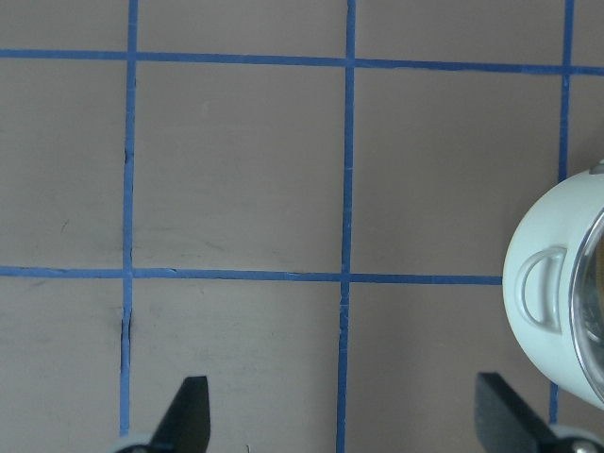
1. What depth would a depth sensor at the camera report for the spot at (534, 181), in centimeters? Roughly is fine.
49
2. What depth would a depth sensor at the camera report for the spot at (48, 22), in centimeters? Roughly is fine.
48
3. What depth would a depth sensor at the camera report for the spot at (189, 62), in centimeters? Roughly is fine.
48
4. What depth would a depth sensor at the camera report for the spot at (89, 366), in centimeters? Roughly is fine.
48
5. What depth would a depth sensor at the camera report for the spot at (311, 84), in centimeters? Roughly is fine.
48
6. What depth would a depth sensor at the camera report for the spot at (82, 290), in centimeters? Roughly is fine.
48
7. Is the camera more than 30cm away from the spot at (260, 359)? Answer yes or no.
yes
